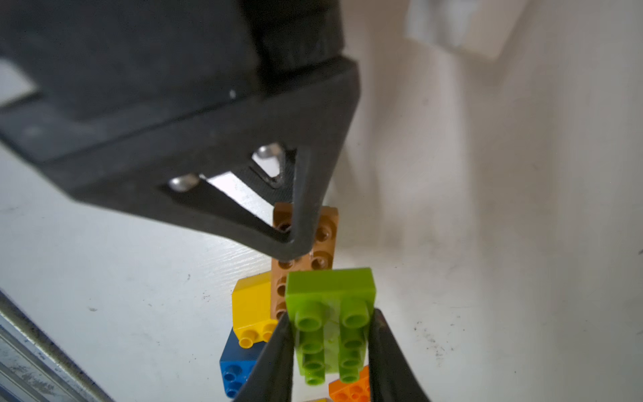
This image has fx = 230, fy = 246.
Input: Guess how far the point at 521,36 is from the lens. Answer in cm.
Output: 13 cm
Input: which one closer to camera, the point at 194,257 or the point at 400,386?
Output: The point at 400,386
Input: Find the distance between the point at 529,48 and the camera. Answer in cm.
Output: 14 cm
Input: Give me the depth of the point at 374,288. Answer in cm.
Output: 9 cm
Input: Need depth of the point at 73,206 from the camera. Answer in cm.
Output: 15 cm
Input: Distance, the point at 374,288 to the point at 403,287 (cm)?
Output: 13 cm
Input: Distance, the point at 73,206 to the point at 529,48 (cm)?
Output: 30 cm
Input: Work out how far the point at 403,287 is from the camera's viewpoint. Answer in cm.
Output: 20 cm
